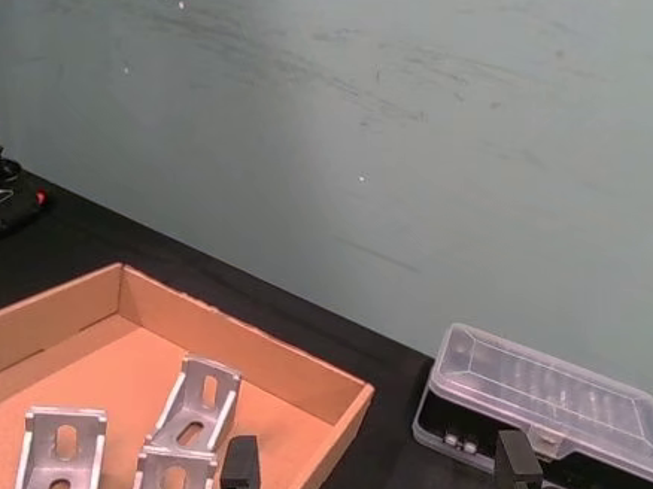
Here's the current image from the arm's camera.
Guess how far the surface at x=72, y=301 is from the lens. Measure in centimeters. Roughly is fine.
38 centimeters
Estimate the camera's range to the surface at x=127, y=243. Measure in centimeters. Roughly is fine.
53 centimeters
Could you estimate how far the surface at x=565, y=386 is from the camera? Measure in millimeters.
394 millimeters
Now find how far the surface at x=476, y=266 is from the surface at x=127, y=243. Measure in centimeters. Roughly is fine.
41 centimeters
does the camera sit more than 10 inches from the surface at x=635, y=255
yes
